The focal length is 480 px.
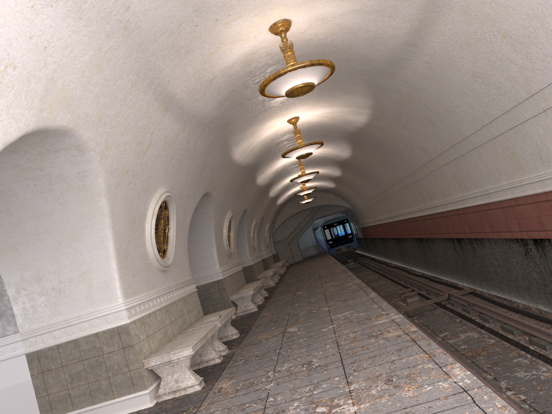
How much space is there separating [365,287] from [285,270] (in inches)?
606

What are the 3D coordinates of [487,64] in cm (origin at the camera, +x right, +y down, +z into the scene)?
(270, -183, 613)

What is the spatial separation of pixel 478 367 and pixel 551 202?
2.52 metres

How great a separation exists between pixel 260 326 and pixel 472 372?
13.4 ft

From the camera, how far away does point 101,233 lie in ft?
18.0

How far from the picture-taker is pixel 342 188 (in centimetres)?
2507

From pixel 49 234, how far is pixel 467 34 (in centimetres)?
547

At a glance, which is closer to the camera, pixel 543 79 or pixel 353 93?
pixel 543 79

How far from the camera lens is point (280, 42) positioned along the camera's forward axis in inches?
261

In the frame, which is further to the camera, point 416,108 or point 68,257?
point 416,108

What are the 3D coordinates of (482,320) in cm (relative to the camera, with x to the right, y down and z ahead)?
(373, 205, 865)

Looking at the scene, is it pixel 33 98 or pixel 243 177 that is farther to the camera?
pixel 243 177

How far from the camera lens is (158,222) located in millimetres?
7127

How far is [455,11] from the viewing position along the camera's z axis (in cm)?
548

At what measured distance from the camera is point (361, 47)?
7.15 metres

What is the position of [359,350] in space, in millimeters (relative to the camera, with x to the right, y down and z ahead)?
(897, 1538, 5117)

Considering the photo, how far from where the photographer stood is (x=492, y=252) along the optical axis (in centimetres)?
956

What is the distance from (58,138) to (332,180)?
19458 millimetres

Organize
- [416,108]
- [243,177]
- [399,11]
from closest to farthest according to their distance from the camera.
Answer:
[399,11] → [416,108] → [243,177]

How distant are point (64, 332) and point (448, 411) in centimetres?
435

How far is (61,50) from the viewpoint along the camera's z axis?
145 inches

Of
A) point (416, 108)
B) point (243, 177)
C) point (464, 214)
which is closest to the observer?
point (416, 108)

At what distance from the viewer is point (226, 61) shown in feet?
20.9
